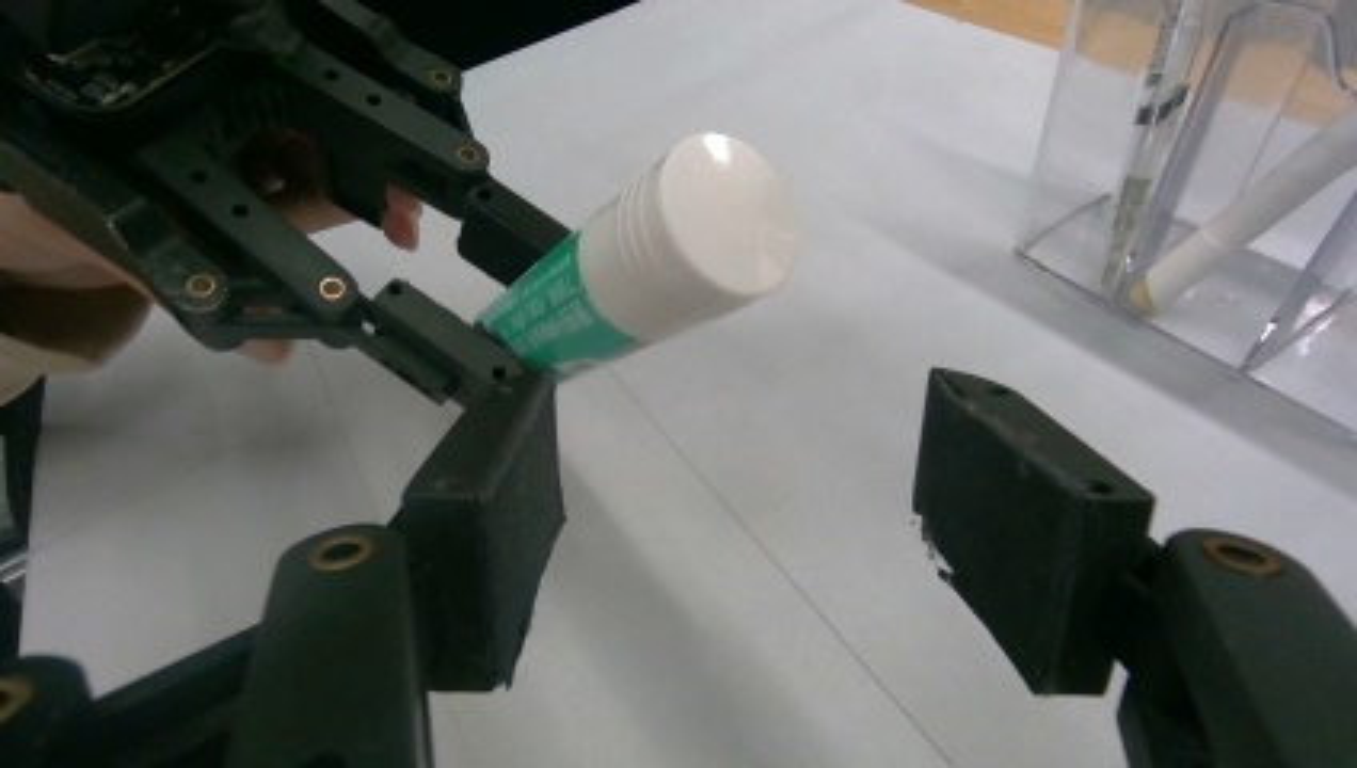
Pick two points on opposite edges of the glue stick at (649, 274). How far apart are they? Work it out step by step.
Actual size ≈ 2.4 cm
Edge pixels: (597, 211), (691, 324)
Apparent size = √((691 - 597)² + (324 - 211)²) = 147 px
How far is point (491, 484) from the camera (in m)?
0.071
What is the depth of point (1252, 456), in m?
0.190
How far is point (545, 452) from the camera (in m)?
0.094
